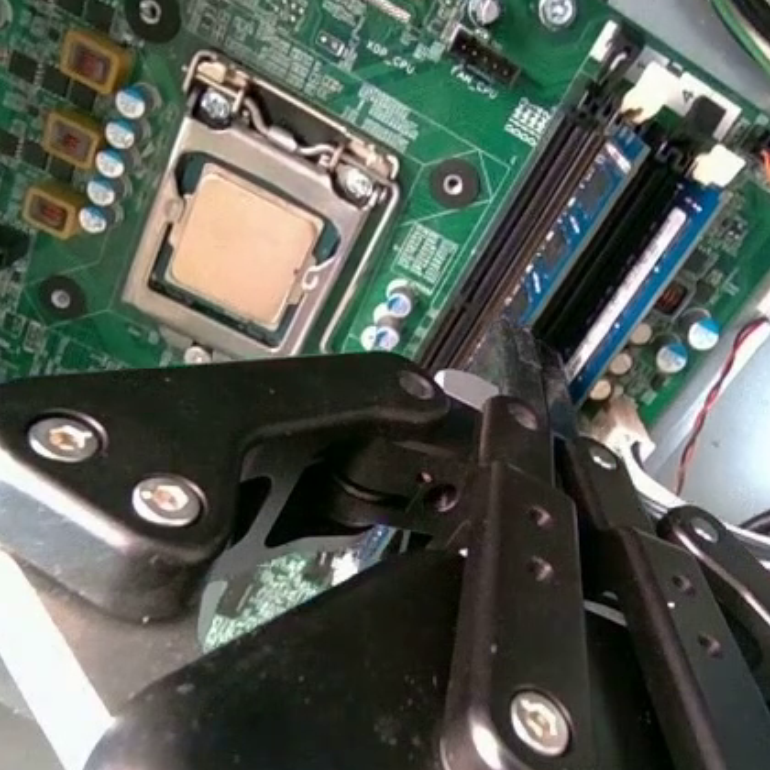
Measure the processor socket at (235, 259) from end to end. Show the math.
True span ≈ 6.6 cm
Edge pixels: (197, 344), (308, 104)
Span in the image = √((308 − 197)² + (344 − 104)²) = 264 px
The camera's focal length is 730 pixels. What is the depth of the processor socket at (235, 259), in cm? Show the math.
Distance from the camera = focal length × true span / span in the image = 730 × 6.6 / 264 = 18.2 cm
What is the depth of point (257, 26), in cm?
15.4
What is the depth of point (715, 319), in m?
0.187
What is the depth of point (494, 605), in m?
0.078
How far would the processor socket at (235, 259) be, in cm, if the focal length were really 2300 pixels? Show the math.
Distance from the camera = focal length × true span / span in the image = 2300 × 6.6 / 264 = 57.5 cm
